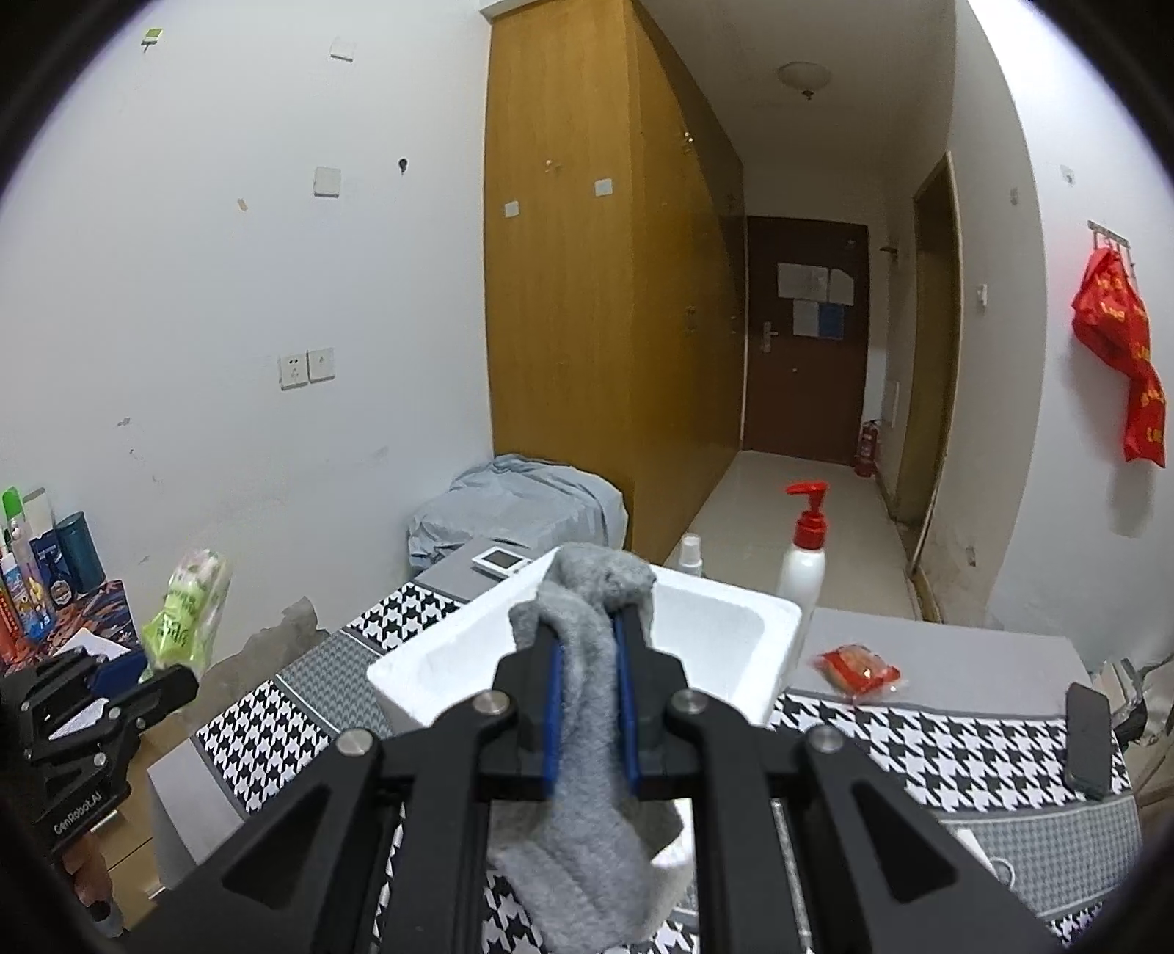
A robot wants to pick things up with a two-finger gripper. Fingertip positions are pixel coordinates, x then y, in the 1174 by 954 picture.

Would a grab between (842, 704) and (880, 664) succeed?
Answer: Yes

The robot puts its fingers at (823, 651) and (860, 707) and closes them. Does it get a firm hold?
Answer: Yes

